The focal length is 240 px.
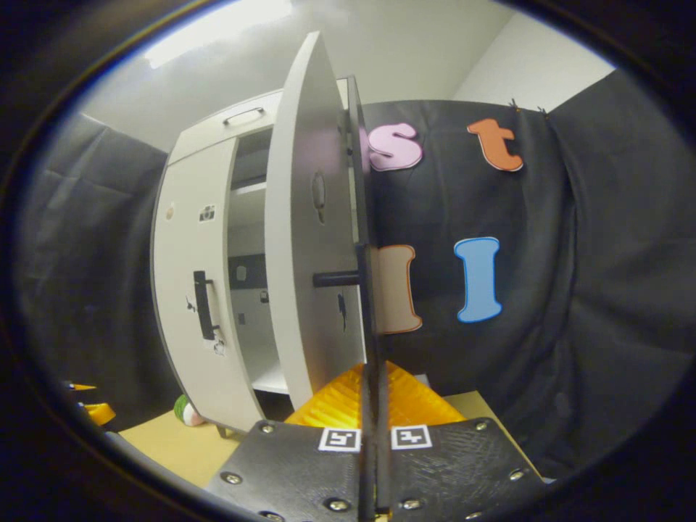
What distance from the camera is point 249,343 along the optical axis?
2.222 feet

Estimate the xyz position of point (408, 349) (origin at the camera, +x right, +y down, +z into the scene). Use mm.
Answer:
(198, 339, 710)

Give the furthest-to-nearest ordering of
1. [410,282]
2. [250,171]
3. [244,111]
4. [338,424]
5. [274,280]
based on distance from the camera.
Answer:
[410,282], [250,171], [244,111], [274,280], [338,424]

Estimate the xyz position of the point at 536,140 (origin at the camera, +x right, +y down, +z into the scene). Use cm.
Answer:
(71.5, -55.7, 56.4)

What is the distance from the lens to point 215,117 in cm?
37.8

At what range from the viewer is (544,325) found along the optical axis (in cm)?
57.2

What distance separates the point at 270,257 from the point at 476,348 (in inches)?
31.36

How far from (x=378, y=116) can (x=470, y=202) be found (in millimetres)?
518

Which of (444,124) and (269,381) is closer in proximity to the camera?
(269,381)

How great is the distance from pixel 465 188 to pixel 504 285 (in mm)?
383

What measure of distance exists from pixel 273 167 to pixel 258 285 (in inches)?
25.44

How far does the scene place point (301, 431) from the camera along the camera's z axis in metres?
0.063

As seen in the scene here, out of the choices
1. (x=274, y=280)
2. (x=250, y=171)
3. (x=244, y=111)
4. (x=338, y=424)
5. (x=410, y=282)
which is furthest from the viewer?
(x=410, y=282)

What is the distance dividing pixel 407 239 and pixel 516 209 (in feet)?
1.317

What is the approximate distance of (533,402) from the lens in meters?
0.568

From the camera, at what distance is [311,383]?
10.6 cm

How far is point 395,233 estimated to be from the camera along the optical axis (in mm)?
705

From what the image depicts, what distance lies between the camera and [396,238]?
705 mm

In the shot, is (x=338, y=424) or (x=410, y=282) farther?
(x=410, y=282)

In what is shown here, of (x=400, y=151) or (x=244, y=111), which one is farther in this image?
(x=400, y=151)

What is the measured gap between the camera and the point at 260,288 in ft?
2.276

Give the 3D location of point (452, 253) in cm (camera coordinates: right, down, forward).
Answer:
(32.2, -2.8, 66.7)

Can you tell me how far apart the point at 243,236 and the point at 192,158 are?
355 mm
